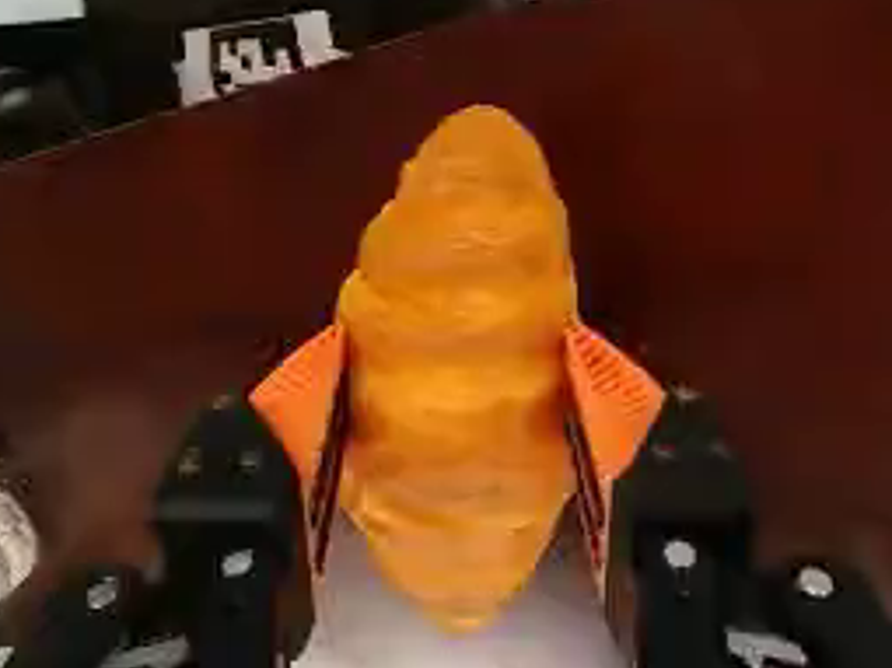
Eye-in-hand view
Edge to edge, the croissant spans 0.046 m.
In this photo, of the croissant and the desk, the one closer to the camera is the croissant.
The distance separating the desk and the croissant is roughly 0.099 m.
